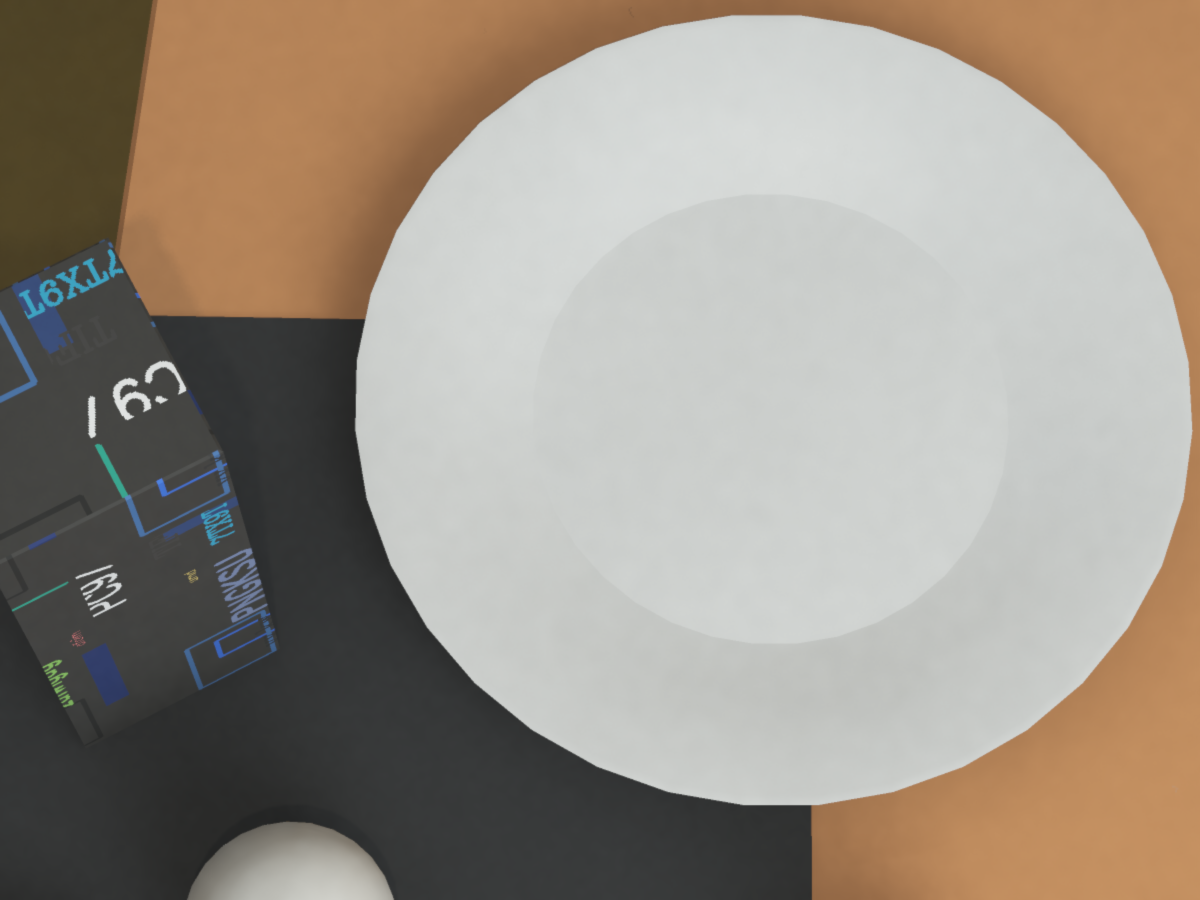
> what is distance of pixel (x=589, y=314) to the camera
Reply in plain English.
Close to 1.167 metres.
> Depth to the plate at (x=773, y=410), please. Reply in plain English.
Around 1.157 metres.
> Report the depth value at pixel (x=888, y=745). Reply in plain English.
It's 1.109 metres away.
